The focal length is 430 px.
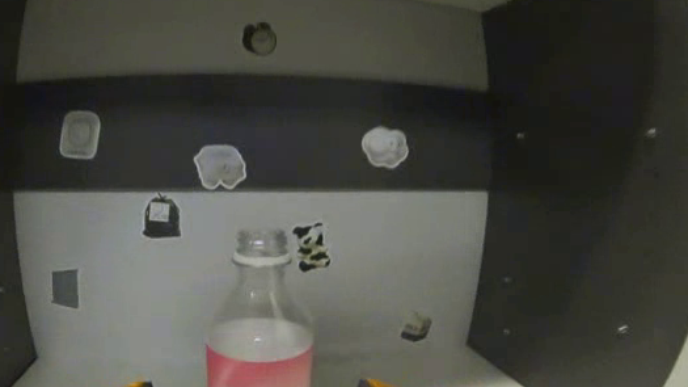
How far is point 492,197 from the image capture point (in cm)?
42.9

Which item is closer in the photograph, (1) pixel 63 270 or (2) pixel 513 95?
(1) pixel 63 270

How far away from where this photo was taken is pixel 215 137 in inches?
13.70

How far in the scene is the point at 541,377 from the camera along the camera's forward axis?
1.045 feet

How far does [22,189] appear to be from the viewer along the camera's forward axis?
0.30 m

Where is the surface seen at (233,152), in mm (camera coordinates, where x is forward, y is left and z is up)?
(354, 95, 41)

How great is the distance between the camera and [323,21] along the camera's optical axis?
36.0 centimetres

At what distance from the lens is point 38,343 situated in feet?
1.04

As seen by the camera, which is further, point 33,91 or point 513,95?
point 513,95

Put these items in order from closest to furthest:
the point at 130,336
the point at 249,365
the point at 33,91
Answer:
the point at 249,365 < the point at 33,91 < the point at 130,336

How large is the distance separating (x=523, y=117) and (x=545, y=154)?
50 mm

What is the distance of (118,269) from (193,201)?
0.10 metres

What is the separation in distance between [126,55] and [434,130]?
30.0 centimetres

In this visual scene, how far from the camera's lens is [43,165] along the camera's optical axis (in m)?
0.30

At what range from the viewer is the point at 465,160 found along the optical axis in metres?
0.42

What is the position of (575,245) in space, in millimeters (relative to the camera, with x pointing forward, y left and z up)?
(307, -194, -45)

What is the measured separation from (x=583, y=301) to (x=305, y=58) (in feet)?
1.09

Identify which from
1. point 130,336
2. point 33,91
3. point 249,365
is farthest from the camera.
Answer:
point 130,336

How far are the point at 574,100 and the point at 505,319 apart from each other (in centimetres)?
24.5

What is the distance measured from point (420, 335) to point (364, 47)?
13.57 inches

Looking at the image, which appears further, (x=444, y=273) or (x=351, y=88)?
(x=444, y=273)

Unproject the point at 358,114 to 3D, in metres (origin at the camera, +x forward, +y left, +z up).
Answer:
(0.382, -0.015, 0.082)

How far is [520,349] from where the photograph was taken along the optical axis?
358mm
